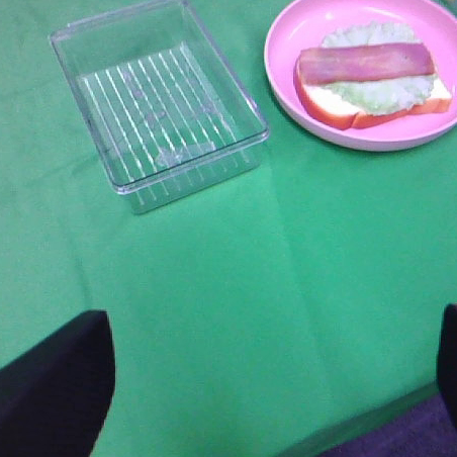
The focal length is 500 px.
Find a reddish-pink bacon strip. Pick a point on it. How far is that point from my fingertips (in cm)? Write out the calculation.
Where the fingertips would meet: at (274, 342), depth ≈ 12.1 cm
Reddish-pink bacon strip: at (388, 61), depth ≈ 47.9 cm
Forward = object depth − fingertip depth = 47.9 − 12.1 = 35.8 cm
Right of the fingertips ≈ 10.9 cm
Down from the fingertips ≈ -17.5 cm
Distance = √(forward² + right² + down²) = √(35.8² + 10.9² + (-17.5)²) = 41.3 cm
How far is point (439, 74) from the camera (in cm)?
50.4
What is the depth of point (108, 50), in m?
0.492
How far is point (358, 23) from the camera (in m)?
0.537
